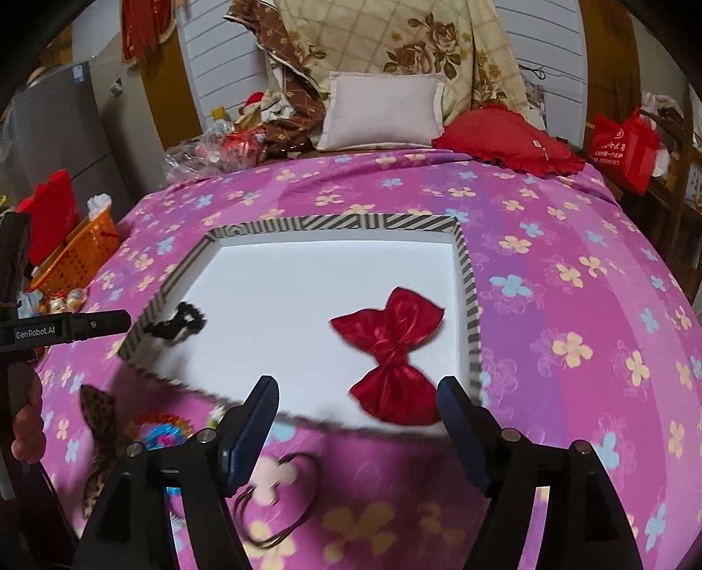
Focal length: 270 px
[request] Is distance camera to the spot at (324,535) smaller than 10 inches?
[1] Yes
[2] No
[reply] 1
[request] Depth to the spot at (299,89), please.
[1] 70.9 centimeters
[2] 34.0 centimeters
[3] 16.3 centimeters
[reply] 1
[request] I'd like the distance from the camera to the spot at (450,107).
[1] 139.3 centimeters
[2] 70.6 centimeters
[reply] 2
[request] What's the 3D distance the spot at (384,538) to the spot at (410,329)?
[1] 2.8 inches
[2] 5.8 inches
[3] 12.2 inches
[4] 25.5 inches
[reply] 2
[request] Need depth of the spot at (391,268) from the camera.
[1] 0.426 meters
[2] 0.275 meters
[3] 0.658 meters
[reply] 2
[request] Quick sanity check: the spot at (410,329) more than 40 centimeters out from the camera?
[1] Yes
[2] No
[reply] 2
